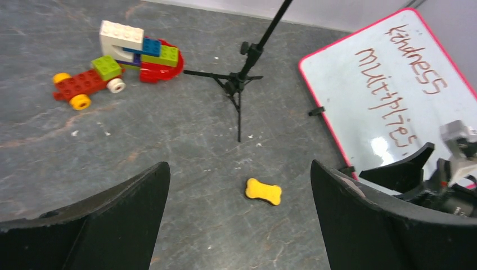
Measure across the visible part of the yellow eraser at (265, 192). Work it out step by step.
Actual size ≈ 6.9 cm
Endpoints: (246, 187), (280, 196)
Size in pixels = sqrt((280 - 246)^2 + (196 - 187)^2) = 35 px
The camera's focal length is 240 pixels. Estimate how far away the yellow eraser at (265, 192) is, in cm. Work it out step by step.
Depth = focal length * actual size / size in pixels = 240 * 6.9 / 35 = 47.3 cm
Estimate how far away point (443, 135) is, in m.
0.32
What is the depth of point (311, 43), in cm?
72.1
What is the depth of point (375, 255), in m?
0.08
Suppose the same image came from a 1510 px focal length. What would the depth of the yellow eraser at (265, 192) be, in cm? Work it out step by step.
Depth = focal length * actual size / size in pixels = 1510 * 6.9 / 35 = 297.7 cm
